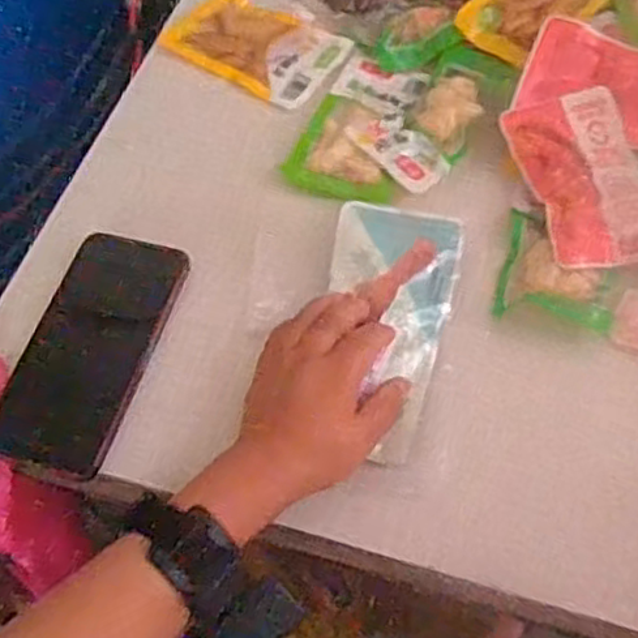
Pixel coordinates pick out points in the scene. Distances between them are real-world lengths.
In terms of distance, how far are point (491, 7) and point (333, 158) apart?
169 mm

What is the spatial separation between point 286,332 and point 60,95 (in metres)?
0.578

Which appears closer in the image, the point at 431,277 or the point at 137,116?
the point at 431,277

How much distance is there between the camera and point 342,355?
0.479 meters

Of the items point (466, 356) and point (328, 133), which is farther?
point (328, 133)

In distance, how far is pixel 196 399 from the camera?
0.523m

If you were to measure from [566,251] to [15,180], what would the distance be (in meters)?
0.651

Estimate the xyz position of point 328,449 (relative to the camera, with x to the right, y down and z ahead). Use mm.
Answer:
(5, 71, 469)

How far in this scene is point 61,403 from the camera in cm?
52.5

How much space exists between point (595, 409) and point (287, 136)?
0.939 feet

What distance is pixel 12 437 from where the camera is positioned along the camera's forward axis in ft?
1.695

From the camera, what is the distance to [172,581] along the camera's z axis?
0.418m

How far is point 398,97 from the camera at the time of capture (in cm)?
64.1

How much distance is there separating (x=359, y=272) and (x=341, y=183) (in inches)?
3.11

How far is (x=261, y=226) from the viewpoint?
578 millimetres

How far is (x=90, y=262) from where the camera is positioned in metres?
0.571

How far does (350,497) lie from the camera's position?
1.561 feet

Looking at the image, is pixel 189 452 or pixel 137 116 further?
pixel 137 116

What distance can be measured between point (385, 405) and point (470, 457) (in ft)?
0.205

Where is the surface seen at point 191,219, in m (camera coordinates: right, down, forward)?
(-0.088, -0.069, 0.588)

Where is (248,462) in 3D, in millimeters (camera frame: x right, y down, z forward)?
(-37, 76, 458)

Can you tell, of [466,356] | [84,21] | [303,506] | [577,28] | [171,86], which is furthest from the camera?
[84,21]

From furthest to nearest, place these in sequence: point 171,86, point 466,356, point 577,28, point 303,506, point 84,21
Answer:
point 84,21, point 171,86, point 577,28, point 466,356, point 303,506
